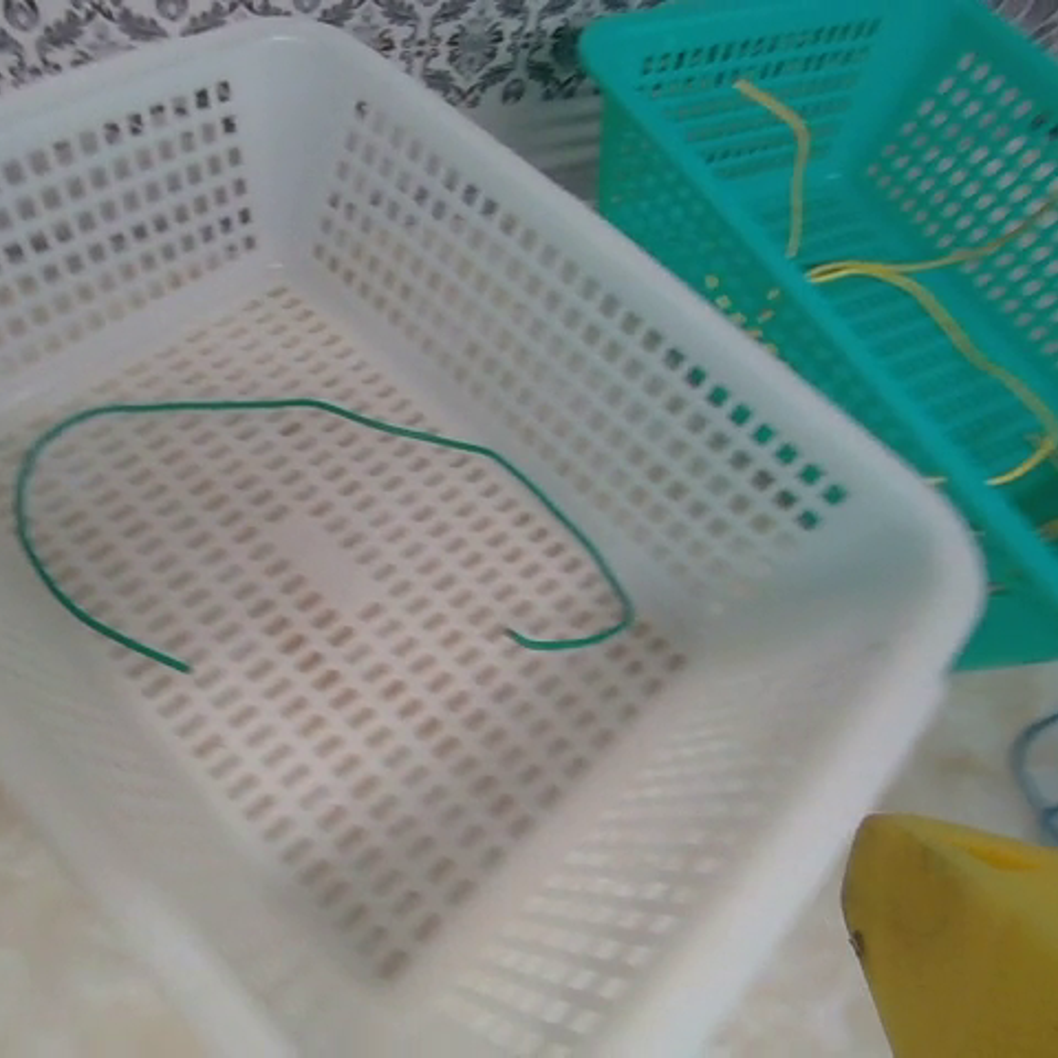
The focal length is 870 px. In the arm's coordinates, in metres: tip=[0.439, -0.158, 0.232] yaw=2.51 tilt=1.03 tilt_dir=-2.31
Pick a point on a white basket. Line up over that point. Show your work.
White basket: at (395, 832)
Where the gripper would land: (300, 986)
Error right in the picture ≈ 0.033 m
Error up in the picture ≈ 0.053 m
Picture right, in the arm's axes = (cos(yaw), sin(yaw)) = (cos(2.51), sin(2.51)) = (-0.807, 0.590)
Picture up, in the arm's axes = (-sin(yaw), cos(yaw)) = (-0.590, -0.807)
Move = error right · picture right + error up · picture up = 0.033 · (-0.807, 0.590) + 0.053 · (-0.590, -0.807) = (-0.058, -0.023) m
Target = tip + move = (0.439, -0.158) + (-0.058, -0.023) = (0.381, -0.181) m
Length of the move = √((-0.058)² + (-0.023)²) = 0.062 m
Lined up before moving (within 0.02 m)? 0.062 ≥ 0.02, so no
